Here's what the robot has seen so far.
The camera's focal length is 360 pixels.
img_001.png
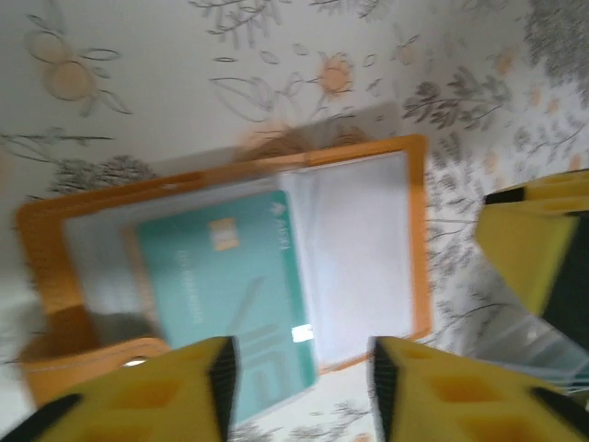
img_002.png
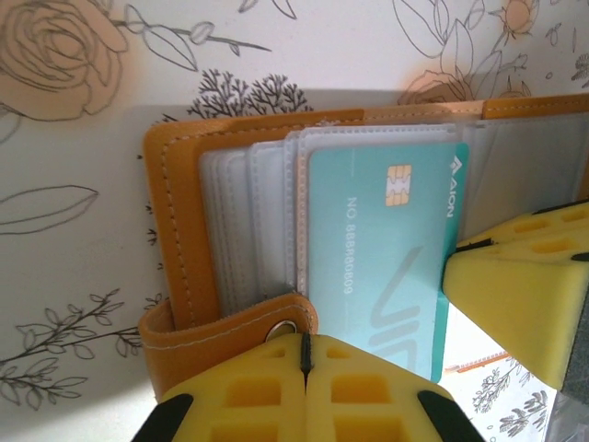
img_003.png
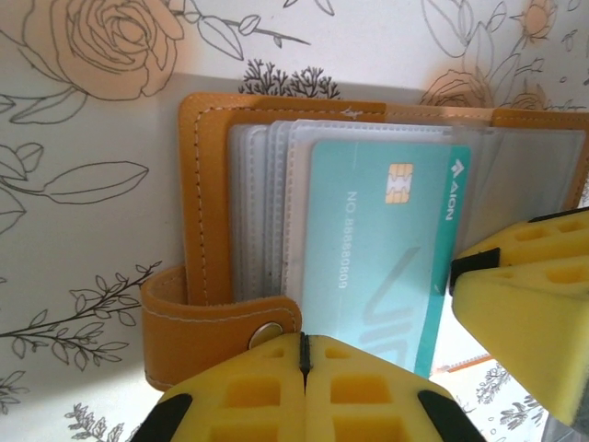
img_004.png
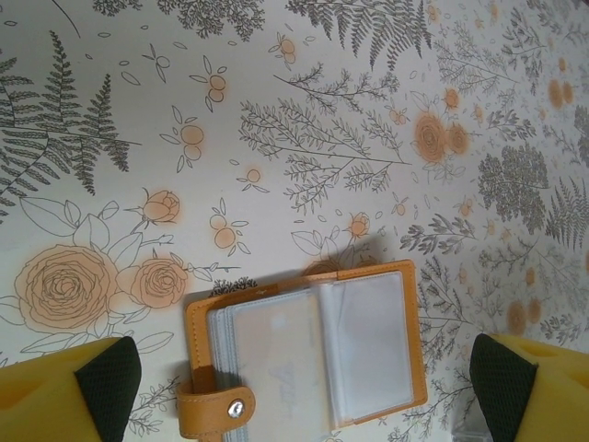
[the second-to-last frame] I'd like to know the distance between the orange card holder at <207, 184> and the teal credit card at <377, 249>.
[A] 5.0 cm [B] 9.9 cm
A
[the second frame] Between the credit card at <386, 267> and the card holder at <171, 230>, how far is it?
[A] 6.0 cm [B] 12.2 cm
A
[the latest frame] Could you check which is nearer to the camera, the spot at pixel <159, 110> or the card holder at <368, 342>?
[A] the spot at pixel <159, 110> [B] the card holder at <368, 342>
A
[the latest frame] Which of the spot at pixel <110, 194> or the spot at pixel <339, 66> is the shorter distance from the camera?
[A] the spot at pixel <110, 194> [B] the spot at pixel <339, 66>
A
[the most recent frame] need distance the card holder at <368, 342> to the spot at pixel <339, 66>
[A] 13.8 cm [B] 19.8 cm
B
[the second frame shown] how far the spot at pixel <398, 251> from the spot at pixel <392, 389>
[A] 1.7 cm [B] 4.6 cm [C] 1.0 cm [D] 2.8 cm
B
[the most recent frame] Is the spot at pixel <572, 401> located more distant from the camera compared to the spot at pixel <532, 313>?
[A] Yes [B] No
B
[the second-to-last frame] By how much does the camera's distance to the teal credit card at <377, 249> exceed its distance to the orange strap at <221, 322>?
2.1 cm
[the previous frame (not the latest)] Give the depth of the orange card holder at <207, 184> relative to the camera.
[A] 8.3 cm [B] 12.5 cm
A
